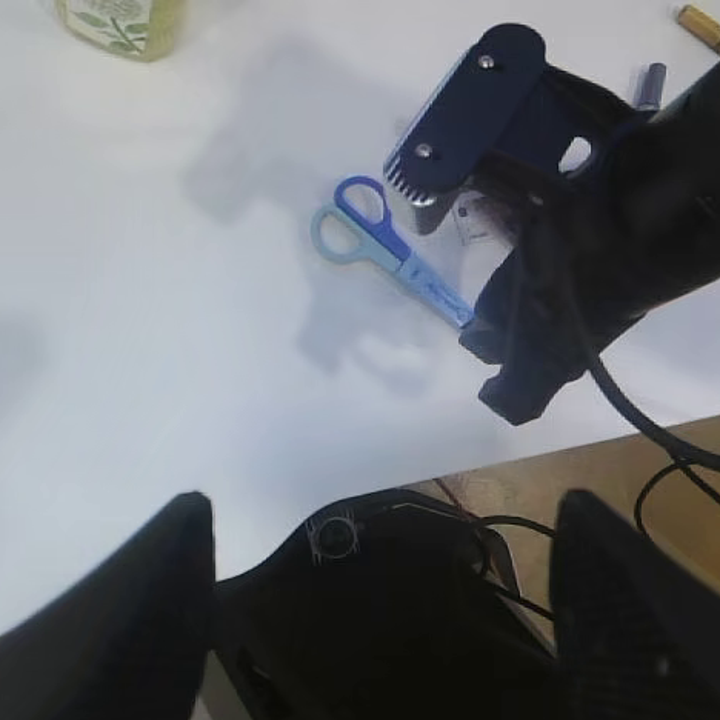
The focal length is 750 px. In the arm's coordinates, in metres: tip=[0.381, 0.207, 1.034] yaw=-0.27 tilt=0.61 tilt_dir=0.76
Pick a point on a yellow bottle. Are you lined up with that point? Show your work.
Yellow bottle: at (136, 30)
Where the gripper would land if lowered vertically: (192, 478)
Offset right in the image: about -0.038 m
Offset up in the image: about 0.214 m
Image right, in the arm's axes = (cos(yaw), sin(yaw)) = (cos(-0.27), sin(-0.27)) = (0.964, -0.267)
Image up, in the arm's axes = (-sin(yaw), cos(yaw)) = (0.267, 0.964)
Move = offset right * image right + offset up * image up = -0.038 * (0.964, -0.267) + 0.214 * (0.267, 0.964) = (0.021, 0.216) m
New position = tip + move = (0.381, 0.207) + (0.021, 0.216) = (0.402, 0.423) m
Distance to move = sqrt(0.021^2 + 0.216^2) = 0.217 m
Lined up (within 0.02 m)? 0.217 >= 0.02, so no
